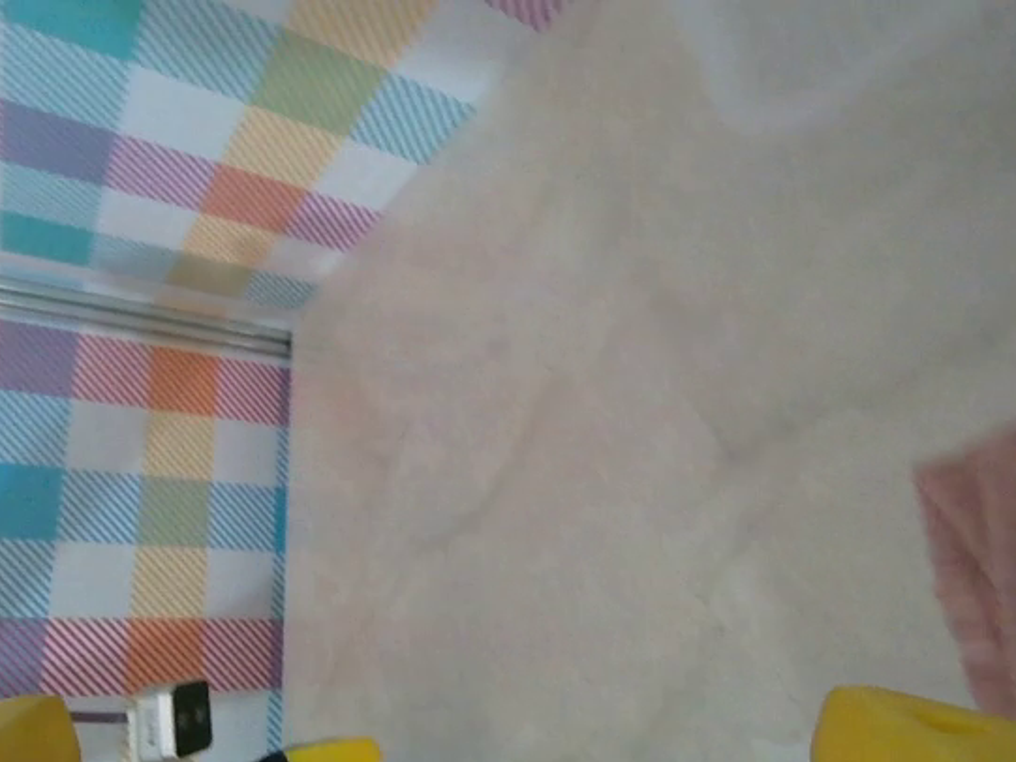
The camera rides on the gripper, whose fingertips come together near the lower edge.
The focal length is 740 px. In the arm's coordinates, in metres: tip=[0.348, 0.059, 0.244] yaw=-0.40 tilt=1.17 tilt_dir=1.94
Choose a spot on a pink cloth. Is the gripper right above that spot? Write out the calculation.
Pink cloth: pixel (979, 496)
Spot straight below the gripper: right of the picture
Gap right in the picture ≈ -0.032 m
Gap up in the picture ≈ 0.059 m
Picture right, in the arm's axes = (cos(yaw), sin(yaw)) = (cos(-0.40), sin(-0.40)) = (0.921, -0.389)
Picture up, in the arm's axes = (-sin(yaw), cos(yaw)) = (0.389, 0.921)
Move = gap right × picture right + gap up × picture up = -0.032 × (0.921, -0.389) + 0.059 × (0.389, 0.921) = (-0.007, 0.067) m
Goal = tip + move = (0.348, 0.059) + (-0.007, 0.067) = (0.341, 0.126) m
Length of the move = √((-0.007)² + 0.067²) = 0.067 m
Lined up (within 0.02 m)? 0.067 ≥ 0.02, so no
